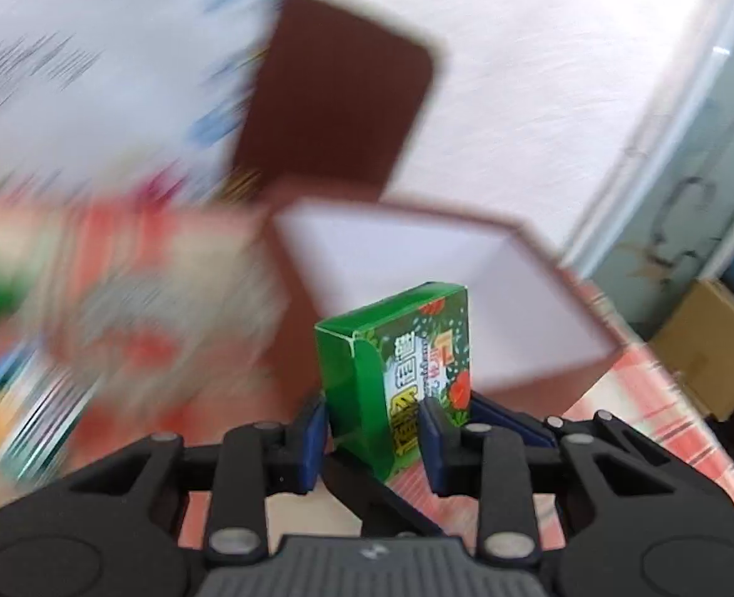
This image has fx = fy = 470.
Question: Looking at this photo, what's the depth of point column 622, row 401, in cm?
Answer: Roughly 51.5 cm.

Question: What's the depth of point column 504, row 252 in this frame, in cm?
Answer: Roughly 48.9 cm.

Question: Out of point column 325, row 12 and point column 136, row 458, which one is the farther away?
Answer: Point column 325, row 12.

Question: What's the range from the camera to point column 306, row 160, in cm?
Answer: Roughly 49.3 cm.

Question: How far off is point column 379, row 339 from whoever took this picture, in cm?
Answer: Roughly 13.1 cm.

